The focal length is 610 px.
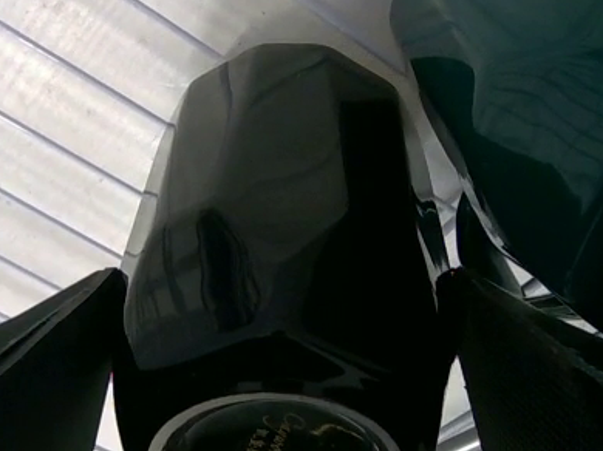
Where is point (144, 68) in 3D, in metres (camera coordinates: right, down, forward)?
(-0.054, -0.054, 0.207)

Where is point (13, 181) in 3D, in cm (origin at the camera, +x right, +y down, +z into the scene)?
(-11.7, -1.8, 24.3)

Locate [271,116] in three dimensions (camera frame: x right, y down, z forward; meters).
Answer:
(-0.007, -0.027, 0.148)

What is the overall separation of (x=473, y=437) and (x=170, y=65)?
241 millimetres

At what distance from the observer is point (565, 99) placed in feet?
0.280

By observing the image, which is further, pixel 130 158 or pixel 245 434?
pixel 130 158

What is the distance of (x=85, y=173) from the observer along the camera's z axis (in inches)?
9.34

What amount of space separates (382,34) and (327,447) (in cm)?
12.8

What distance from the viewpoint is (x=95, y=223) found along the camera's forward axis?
0.828 feet

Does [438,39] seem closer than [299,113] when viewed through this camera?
Yes

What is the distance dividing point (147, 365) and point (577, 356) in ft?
0.234

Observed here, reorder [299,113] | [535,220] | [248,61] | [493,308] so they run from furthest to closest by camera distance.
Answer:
[248,61] → [299,113] → [493,308] → [535,220]

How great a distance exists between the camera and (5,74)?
0.701 feet

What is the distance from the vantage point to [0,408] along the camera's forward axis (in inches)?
3.41

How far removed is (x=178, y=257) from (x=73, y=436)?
1.51 inches

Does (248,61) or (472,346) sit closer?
(472,346)

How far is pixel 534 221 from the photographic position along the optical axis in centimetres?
9.2

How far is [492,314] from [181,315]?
0.188 ft

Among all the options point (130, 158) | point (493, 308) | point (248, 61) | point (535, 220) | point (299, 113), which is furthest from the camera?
point (130, 158)

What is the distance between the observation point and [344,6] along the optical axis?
18.7 centimetres

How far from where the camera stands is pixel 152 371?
0.110m

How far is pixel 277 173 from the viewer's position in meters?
0.132

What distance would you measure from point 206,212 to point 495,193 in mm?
57
